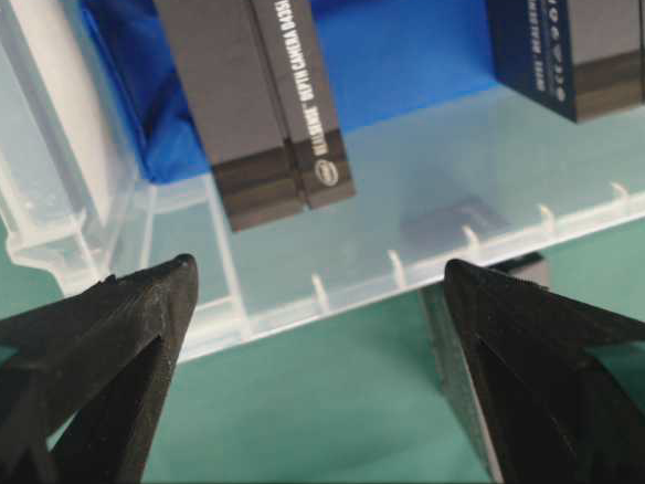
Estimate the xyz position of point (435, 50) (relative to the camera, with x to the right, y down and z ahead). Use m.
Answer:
(0.060, -0.102, 0.373)

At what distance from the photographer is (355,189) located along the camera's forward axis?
0.968 feet

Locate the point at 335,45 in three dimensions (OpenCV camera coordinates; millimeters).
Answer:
(7, -101, 362)

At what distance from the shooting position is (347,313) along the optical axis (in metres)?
0.44

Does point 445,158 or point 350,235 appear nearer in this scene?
point 350,235

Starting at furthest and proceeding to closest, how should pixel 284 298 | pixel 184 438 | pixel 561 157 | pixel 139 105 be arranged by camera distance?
1. pixel 184 438
2. pixel 139 105
3. pixel 561 157
4. pixel 284 298

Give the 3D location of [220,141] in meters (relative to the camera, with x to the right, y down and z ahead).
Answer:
(-0.040, -0.039, 0.276)

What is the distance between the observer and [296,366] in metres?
0.45

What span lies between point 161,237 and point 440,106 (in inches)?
6.61

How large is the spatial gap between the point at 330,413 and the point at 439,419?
0.08 meters

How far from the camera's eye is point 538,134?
33.6 cm

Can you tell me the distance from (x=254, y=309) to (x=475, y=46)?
20.5 cm

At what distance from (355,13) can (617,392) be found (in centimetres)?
29.9

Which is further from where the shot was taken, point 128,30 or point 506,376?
point 128,30

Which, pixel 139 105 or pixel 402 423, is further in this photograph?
pixel 402 423

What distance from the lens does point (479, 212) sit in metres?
0.28

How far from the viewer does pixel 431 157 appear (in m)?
0.34

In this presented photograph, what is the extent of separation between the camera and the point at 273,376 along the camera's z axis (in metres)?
0.45

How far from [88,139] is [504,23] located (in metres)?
0.21

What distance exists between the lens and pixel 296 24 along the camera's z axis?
0.26 meters

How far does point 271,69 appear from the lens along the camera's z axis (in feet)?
0.88

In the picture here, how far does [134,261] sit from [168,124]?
9.4cm

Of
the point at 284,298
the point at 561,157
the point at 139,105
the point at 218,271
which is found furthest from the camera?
the point at 139,105
